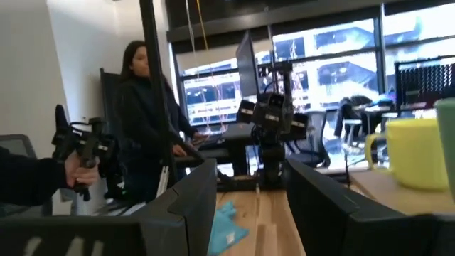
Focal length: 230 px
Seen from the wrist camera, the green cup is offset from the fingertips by 8.0 inches right.
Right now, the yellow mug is 11.9 inches from the gripper tips.
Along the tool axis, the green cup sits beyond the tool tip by 5.0 inches.
